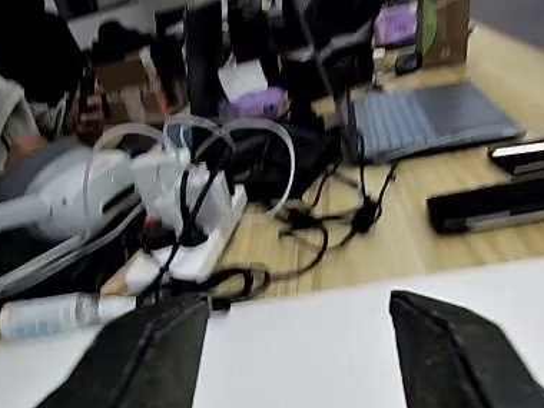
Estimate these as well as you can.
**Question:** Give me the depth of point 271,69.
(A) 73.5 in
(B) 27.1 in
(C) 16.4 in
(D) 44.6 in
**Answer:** (D)

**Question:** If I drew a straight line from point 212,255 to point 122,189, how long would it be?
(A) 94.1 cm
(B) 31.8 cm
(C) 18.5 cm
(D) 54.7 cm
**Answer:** (C)

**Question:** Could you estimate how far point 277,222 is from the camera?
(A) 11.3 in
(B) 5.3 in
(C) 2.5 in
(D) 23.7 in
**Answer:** (D)

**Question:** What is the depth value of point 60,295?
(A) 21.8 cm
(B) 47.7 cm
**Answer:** (B)

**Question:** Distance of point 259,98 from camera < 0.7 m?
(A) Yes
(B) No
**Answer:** (B)

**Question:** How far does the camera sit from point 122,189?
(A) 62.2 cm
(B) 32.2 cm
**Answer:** (A)

